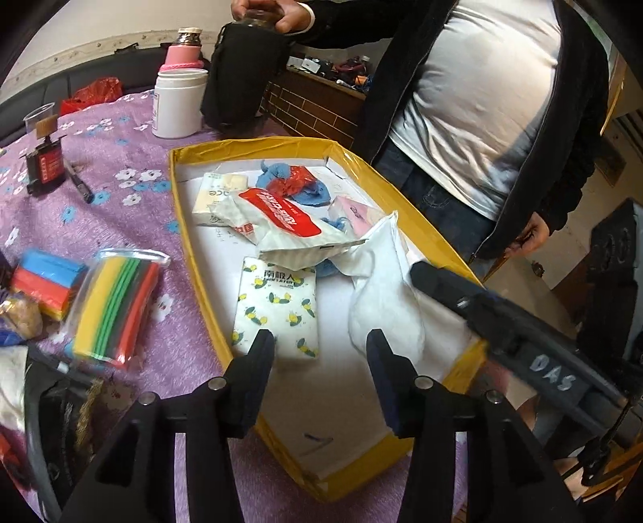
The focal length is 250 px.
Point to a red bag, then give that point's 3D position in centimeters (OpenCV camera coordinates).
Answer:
(293, 183), at (-2.8, -9.0, 24.4)

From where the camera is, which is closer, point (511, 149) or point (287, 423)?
point (287, 423)

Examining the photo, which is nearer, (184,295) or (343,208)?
(184,295)

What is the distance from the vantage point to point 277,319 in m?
0.147

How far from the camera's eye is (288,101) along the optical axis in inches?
37.46

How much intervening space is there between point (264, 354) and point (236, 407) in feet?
0.105

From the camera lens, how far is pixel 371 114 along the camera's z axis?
0.408 meters

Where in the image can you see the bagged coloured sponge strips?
(117, 309)

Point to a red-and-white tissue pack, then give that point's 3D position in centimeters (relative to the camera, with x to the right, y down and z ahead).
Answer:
(281, 225), at (-2.4, -2.9, 15.1)

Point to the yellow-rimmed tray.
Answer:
[209, 281]

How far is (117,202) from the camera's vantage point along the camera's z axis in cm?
18.5

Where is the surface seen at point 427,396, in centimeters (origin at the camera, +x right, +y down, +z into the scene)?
(3.5, 4.0, 6.8)

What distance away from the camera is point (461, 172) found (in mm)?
361

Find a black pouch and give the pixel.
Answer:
[240,68]

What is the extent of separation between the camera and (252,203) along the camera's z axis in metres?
0.164

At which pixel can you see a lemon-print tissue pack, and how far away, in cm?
(277,309), 15.1 cm

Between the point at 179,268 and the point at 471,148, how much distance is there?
44.1 cm

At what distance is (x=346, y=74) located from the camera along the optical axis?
0.794 meters

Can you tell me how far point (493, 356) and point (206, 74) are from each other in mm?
423

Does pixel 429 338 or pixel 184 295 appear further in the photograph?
pixel 429 338

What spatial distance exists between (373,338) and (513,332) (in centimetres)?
6.1

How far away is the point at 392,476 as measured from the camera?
0.122m

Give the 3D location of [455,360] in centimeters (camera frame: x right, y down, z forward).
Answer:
(12.8, 8.4, 19.8)
